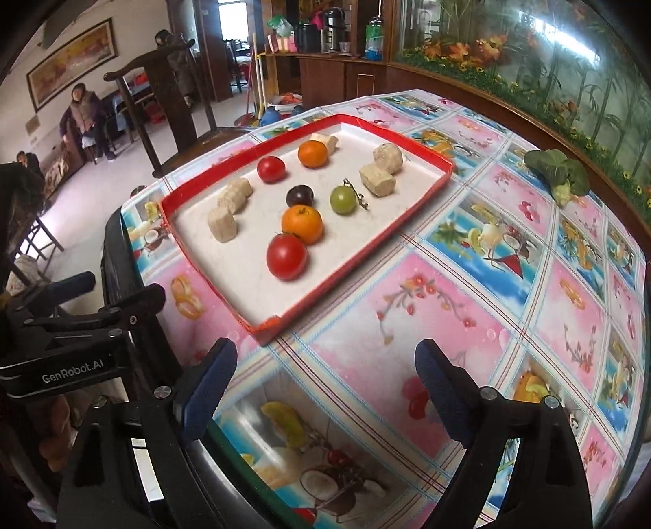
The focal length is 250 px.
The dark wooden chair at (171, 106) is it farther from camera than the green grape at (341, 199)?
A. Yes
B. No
A.
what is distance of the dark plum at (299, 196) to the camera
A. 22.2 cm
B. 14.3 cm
A.
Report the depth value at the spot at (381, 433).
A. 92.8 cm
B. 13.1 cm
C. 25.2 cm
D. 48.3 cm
B.
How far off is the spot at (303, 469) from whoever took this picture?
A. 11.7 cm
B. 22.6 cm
A.
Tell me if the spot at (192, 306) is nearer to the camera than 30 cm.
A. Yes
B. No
A.
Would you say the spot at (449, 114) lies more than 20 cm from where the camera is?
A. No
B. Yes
B.
